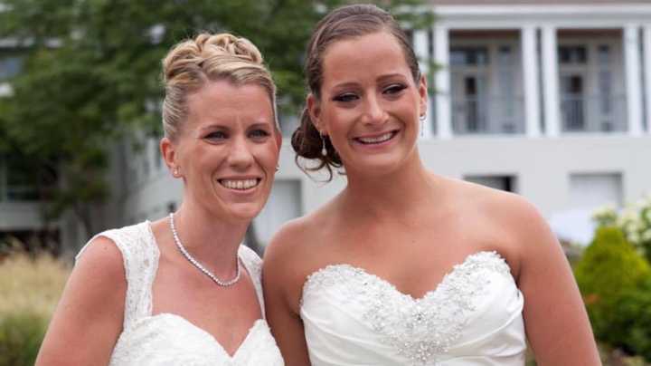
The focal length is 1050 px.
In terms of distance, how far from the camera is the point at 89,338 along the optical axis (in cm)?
324

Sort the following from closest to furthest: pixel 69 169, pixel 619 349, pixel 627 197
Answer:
pixel 619 349 → pixel 627 197 → pixel 69 169

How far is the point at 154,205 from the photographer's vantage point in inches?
1243

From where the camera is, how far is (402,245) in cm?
364

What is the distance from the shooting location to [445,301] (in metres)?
3.51

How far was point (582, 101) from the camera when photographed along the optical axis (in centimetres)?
2972

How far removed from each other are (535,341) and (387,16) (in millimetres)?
1217

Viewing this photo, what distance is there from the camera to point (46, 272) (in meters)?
12.8

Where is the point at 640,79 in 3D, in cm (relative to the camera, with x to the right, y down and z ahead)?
(897, -295, 2988)

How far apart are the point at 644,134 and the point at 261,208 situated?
86.1 ft

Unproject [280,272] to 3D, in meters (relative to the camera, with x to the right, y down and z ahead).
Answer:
(-0.16, 0.32, 3.82)

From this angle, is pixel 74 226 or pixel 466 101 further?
pixel 74 226

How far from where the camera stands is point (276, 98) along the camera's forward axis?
11.9ft

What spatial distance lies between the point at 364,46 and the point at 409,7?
18833mm

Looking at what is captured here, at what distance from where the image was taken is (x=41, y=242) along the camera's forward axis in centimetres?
4162

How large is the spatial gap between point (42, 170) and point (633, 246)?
31848 mm

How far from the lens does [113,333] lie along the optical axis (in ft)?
10.8

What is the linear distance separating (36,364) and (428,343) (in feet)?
4.18

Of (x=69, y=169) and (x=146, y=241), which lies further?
(x=69, y=169)

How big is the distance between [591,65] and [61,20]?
52.7 ft

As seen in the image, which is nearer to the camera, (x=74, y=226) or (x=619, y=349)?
(x=619, y=349)

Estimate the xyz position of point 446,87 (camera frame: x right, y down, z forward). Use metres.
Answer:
(3.21, -2.54, 27.89)

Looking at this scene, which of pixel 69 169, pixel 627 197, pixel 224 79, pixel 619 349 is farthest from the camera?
pixel 69 169
